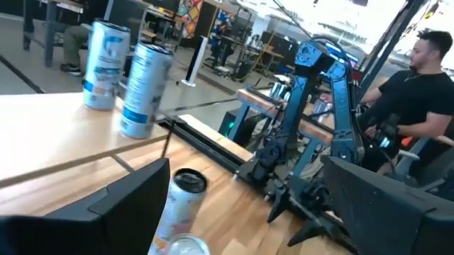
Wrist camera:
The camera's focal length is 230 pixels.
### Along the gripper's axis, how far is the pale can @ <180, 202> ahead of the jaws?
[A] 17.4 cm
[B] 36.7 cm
A

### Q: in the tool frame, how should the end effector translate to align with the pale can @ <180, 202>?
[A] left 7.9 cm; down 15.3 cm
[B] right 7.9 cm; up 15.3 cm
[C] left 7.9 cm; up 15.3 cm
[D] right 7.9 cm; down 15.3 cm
A

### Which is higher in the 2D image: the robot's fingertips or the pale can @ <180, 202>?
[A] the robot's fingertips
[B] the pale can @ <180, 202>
A

